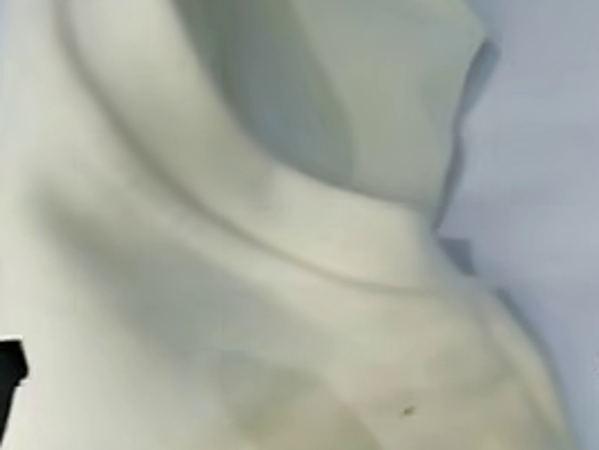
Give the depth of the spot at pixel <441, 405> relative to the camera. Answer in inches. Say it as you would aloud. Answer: Five inches.
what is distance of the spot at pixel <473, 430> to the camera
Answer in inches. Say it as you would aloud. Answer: Five inches.
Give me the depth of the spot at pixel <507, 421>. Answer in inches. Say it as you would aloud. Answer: Five inches.
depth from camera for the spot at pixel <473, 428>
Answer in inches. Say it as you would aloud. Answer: Five inches.
